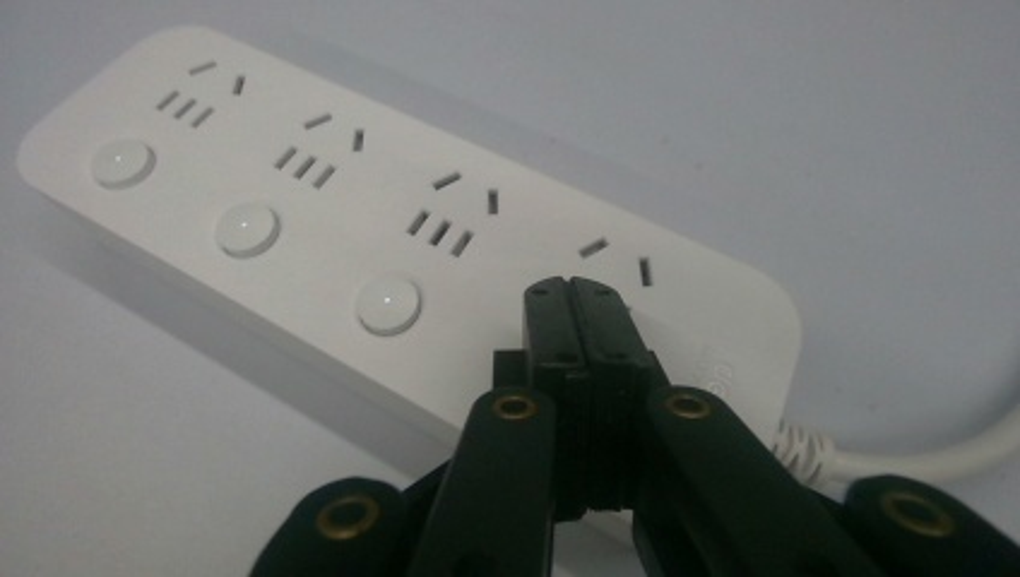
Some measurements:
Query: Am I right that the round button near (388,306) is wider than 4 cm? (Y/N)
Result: N
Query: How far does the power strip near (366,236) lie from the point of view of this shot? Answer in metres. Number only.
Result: 0.13
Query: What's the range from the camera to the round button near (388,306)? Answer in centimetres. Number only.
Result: 12
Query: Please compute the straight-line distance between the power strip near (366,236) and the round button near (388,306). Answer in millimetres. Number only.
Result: 22
